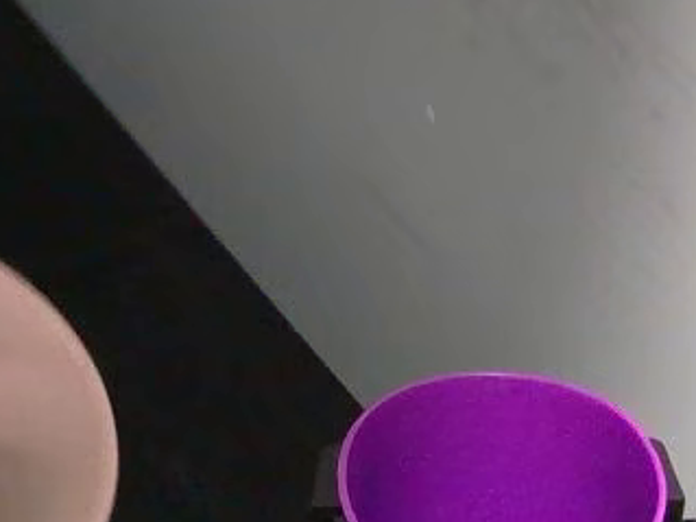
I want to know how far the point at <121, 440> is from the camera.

14.8 inches

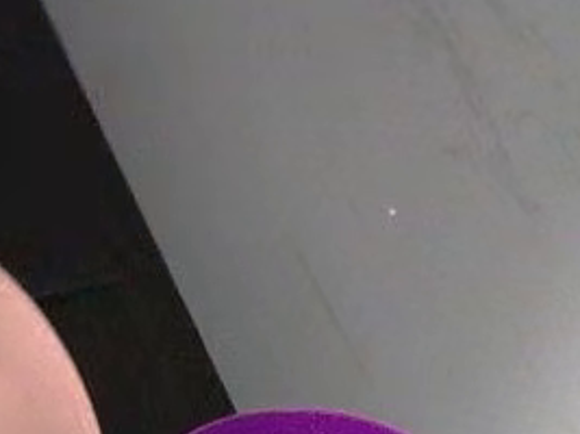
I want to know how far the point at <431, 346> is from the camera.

28.5 inches

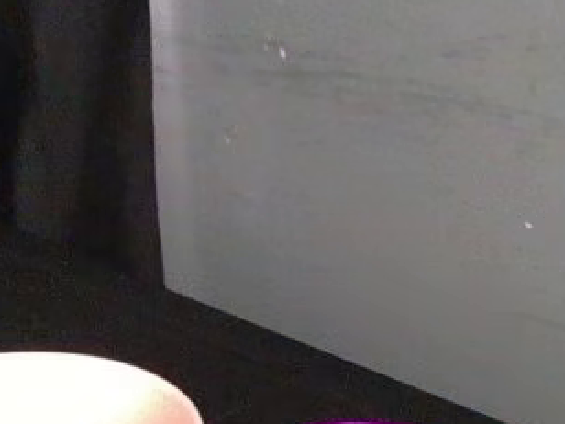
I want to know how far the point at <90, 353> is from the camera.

18.8 inches

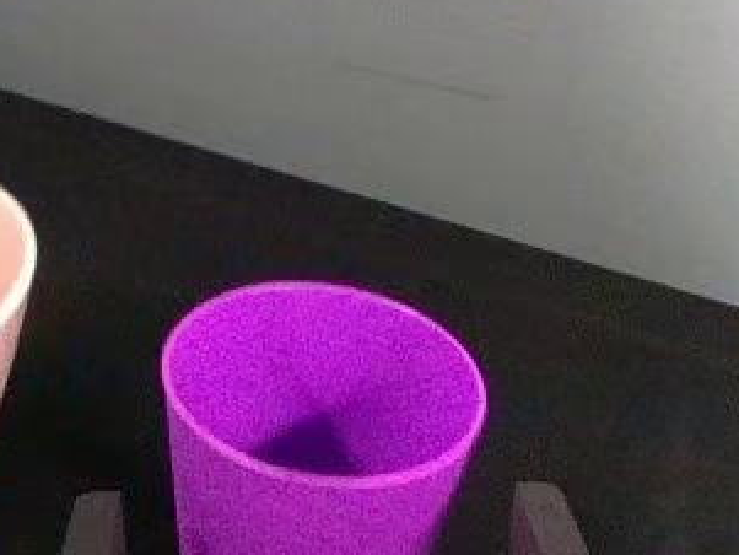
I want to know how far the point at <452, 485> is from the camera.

7.3 inches

